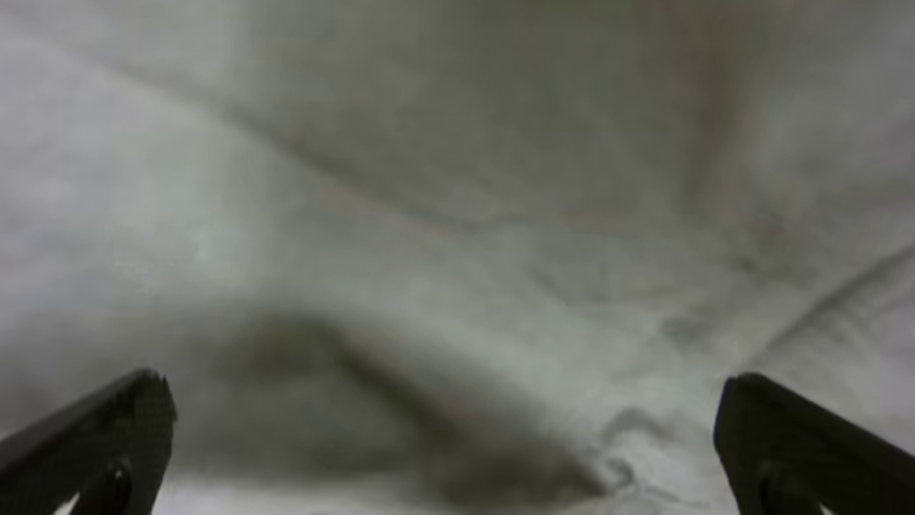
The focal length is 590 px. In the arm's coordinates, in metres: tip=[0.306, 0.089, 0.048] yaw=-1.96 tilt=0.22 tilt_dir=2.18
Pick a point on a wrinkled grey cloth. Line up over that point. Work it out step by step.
Wrinkled grey cloth: pixel (455, 152)
Where the gripper would land: (474, 193)
Offset right in the picture ≈ -0.005 m
Offset up in the picture ≈ 0.011 m
Picture right, in the arm's axes = (cos(yaw), sin(yaw)) = (cos(-1.96), sin(-1.96)) = (-0.379, -0.925)
Picture up, in the arm's axes = (-sin(yaw), cos(yaw)) = (0.925, -0.379)
Move = offset right · picture right + offset up · picture up = -0.005 · (-0.379, -0.925) + 0.011 · (0.925, -0.379) = (0.012, 0.000) m
New position = tip + move = (0.306, 0.089) + (0.012, 0.000) = (0.318, 0.089) m
Length of the move = √(0.012² + 0.000²) = 0.012 m
Lined up already (within 0.02 m)? 0.012 < 0.02, so yes
